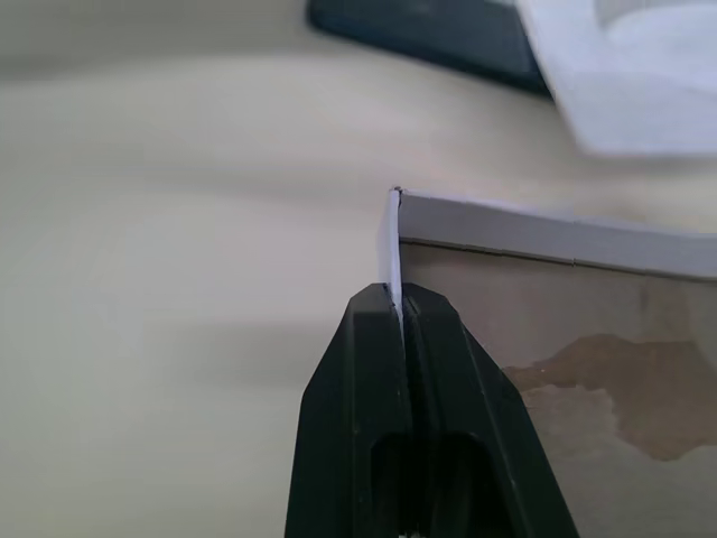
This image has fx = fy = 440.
The point at (x=574, y=463) appears at a camera distance of 10.1 centimeters.
Checking the point at (x=372, y=44) against the point at (x=634, y=337), the farther from the camera turns out to be the point at (x=372, y=44).
Seen from the camera, the point at (x=372, y=356) lies at a depth of 6.7 centimeters.
Along the camera's viewing axis, the point at (x=538, y=367) is 11.0 centimeters out.
